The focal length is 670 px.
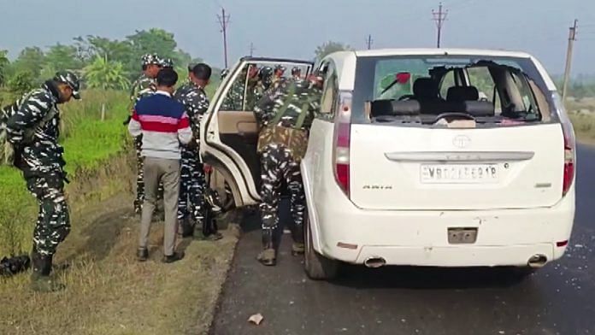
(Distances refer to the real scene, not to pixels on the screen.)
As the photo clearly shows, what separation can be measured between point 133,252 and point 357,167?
2.78 meters

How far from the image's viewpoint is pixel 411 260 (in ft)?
14.8

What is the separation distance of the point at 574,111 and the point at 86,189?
51.2m

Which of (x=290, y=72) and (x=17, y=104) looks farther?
(x=290, y=72)

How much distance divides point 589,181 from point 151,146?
26.5 feet

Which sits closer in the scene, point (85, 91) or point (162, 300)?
point (162, 300)

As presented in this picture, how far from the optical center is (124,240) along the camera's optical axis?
6.71 metres

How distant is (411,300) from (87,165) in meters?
9.81

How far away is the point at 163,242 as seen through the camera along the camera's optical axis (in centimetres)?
646

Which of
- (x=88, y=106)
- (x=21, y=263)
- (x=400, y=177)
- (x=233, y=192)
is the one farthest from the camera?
(x=88, y=106)

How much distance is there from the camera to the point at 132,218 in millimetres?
7805

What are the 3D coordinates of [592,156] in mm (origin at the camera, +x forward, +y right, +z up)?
(15625, 6906, 250)

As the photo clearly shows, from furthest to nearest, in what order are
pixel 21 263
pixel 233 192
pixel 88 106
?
pixel 88 106 > pixel 233 192 > pixel 21 263

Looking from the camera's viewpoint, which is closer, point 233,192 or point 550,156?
point 550,156

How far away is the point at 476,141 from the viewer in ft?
14.3

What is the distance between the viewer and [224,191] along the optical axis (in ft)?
23.8

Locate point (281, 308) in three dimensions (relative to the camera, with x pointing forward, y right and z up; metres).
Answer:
(4.84, -0.11, -1.02)

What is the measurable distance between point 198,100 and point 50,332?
3.08m

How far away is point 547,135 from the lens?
14.6 feet

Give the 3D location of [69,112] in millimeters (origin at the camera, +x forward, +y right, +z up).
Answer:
(22344, -7618, 1844)

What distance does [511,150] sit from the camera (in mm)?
4383

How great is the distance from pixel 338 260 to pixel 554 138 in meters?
1.69

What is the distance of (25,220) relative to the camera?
294 inches
